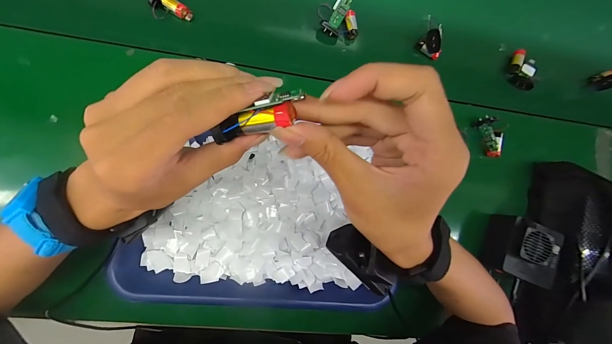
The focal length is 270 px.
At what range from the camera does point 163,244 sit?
0.323 m

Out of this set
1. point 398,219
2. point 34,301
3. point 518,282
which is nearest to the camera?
point 398,219

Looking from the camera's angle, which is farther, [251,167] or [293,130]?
[251,167]

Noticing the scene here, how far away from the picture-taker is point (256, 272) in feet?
1.068

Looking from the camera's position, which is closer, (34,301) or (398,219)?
(398,219)

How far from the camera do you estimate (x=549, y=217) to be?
0.389 metres

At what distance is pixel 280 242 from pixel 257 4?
715mm

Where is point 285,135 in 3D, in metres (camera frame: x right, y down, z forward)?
(-0.011, -0.019, 0.141)

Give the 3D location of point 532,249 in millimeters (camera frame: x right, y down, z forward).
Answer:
(287, 99, 340)

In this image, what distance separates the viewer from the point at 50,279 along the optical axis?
0.881ft

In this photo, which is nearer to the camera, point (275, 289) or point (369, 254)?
point (369, 254)

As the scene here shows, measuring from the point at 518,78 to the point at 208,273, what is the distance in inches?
21.26

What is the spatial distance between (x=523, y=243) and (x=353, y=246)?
0.268 metres

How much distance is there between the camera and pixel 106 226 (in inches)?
8.02

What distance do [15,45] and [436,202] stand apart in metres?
0.508

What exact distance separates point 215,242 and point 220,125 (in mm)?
228

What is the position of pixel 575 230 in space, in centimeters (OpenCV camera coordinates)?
(36.5, 7.9, 36.2)

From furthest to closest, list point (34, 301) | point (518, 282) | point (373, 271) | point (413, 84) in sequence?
point (518, 282) > point (34, 301) > point (373, 271) > point (413, 84)

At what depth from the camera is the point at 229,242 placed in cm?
32.9

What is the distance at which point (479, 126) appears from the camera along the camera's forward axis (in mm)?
400

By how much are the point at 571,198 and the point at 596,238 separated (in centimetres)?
5.7

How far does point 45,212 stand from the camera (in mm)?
195

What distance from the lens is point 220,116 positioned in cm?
13.3
